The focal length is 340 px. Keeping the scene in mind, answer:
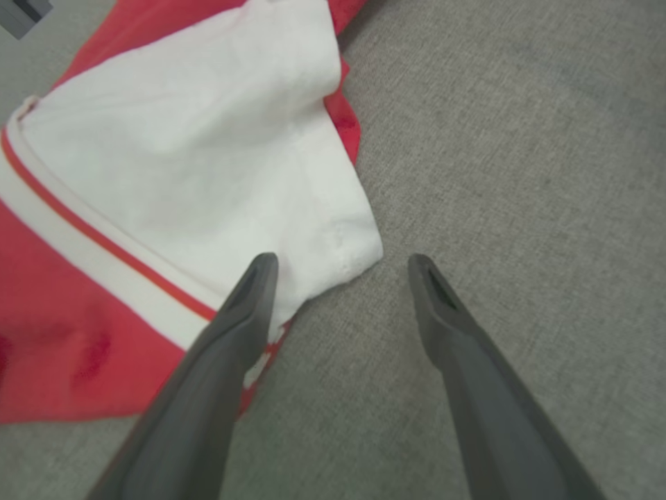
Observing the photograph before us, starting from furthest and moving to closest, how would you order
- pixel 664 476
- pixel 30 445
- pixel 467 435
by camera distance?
pixel 30 445
pixel 664 476
pixel 467 435

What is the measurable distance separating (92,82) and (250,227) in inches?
3.34

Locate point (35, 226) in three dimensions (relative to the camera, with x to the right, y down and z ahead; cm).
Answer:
(-8.9, -0.7, 10.2)

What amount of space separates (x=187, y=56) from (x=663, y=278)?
0.177m

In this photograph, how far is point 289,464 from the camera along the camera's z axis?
100mm

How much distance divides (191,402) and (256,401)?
0.153 ft

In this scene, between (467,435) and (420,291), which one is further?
(420,291)

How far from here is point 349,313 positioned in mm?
109

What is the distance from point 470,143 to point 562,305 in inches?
2.45

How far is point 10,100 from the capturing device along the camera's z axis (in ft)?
0.598

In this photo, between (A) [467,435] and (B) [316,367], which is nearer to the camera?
(A) [467,435]

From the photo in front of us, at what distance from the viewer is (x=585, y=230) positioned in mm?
105

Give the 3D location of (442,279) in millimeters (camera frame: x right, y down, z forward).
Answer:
(28, 8, 87)

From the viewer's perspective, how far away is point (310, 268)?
0.356ft

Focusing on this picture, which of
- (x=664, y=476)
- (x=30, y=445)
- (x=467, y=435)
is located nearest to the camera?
(x=467, y=435)

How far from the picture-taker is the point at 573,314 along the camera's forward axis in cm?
9.9

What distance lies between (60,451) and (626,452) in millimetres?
174

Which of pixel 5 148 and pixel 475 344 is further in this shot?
pixel 5 148

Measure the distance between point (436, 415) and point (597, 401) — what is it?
0.154 feet

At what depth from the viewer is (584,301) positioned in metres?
0.100

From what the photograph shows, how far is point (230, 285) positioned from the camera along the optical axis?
10.9cm

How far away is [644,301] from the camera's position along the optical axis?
97 mm

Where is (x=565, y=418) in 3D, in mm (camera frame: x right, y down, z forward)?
(66, 48, 93)
